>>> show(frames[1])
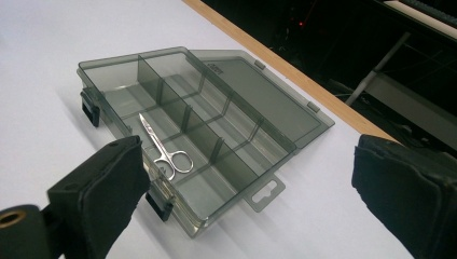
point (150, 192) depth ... 0.18 metres
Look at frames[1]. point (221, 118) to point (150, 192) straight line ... 0.14 metres
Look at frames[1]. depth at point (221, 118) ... 0.29 metres
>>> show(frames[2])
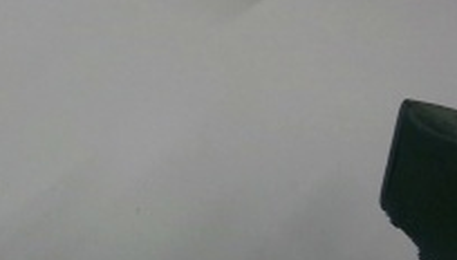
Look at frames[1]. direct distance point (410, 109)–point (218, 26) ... 1.47 metres
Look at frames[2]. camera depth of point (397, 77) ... 0.19 metres
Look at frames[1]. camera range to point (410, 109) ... 1.44 metres
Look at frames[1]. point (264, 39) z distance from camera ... 1.66 metres
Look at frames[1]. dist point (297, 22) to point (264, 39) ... 0.35 metres
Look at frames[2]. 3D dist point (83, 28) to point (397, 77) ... 0.13 metres
